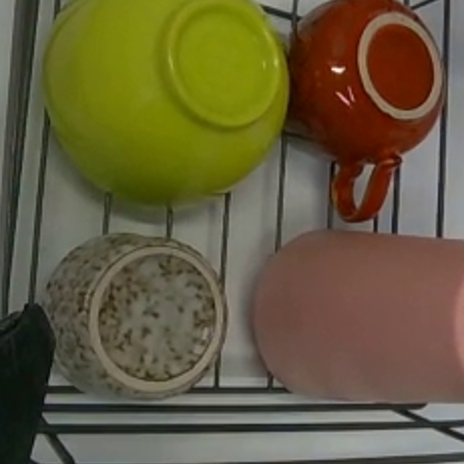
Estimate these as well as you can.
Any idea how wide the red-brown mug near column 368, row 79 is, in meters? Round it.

0.07 meters

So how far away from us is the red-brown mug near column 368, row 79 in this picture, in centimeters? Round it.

36 centimeters

